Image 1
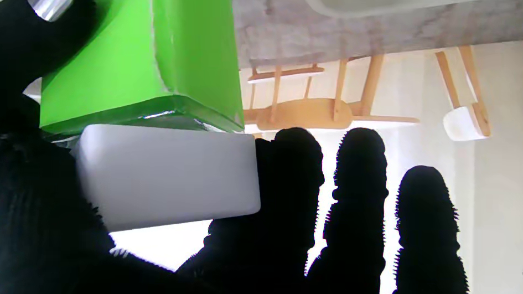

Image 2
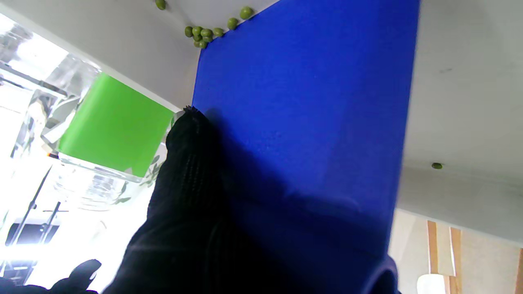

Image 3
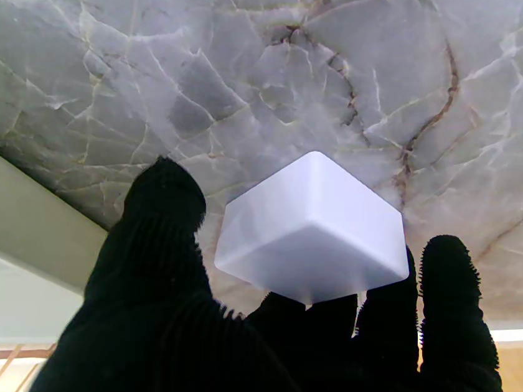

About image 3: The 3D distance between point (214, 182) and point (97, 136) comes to 4.6 centimeters.
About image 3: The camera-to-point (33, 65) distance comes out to 11.0 centimeters.
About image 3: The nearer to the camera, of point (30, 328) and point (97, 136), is point (97, 136).
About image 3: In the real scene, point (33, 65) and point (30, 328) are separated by 19.4 centimeters, point to point.
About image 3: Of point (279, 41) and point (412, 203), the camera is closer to point (279, 41).
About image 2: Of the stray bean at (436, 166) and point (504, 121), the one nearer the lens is point (504, 121).
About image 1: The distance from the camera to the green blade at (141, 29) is 9.7 centimeters.
